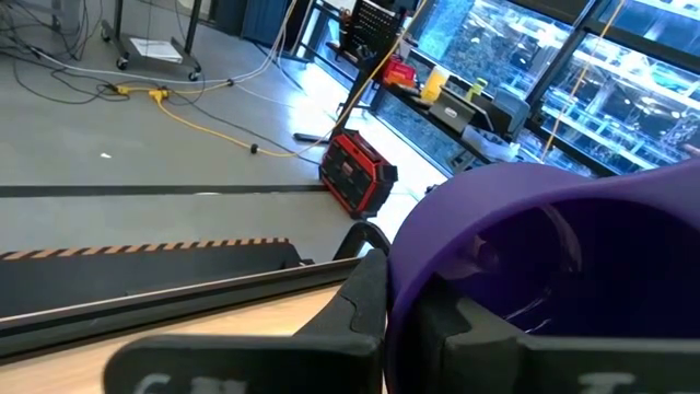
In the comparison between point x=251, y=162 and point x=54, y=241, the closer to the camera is point x=54, y=241.
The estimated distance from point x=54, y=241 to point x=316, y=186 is 1.46 meters.
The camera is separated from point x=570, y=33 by 2.67 meters.
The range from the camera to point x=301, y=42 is 4.49 meters.
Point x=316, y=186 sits 2.45 meters from the camera.
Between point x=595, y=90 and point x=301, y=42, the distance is 3.31 meters.
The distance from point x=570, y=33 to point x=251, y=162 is 2.56 meters.
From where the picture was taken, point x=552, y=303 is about 0.12 meters away.
